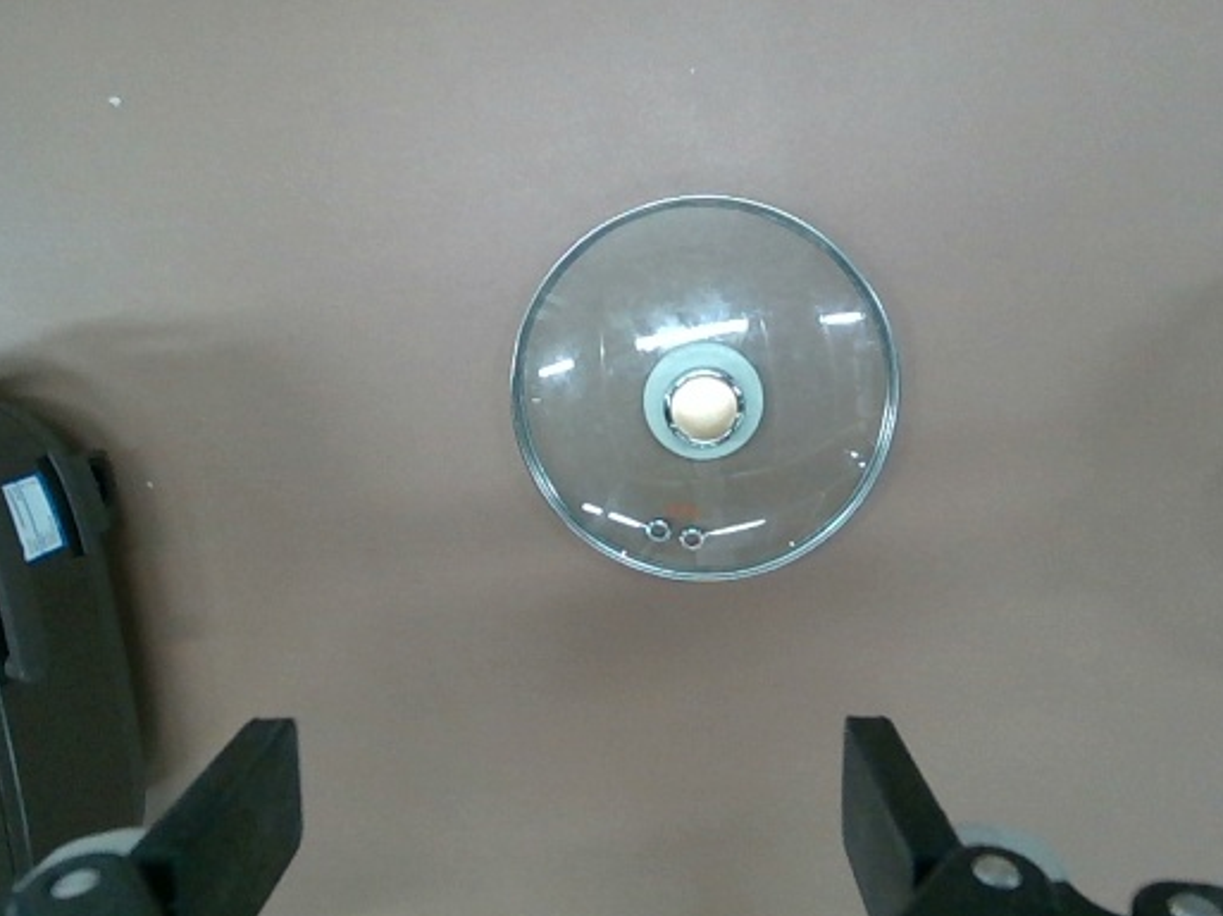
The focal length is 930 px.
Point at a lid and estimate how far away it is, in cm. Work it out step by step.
Position in the image: (706, 368)
Endpoints: (513, 387), (897, 387)
Size in pixels = 897 - 513 = 384 px
Actual size: about 23.8 cm
Depth = focal length * actual size / size in pixels = 930 * 23.8 / 384 = 57.6 cm
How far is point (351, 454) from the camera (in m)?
0.59
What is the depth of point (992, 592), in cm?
58.1
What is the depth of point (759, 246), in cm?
56.6
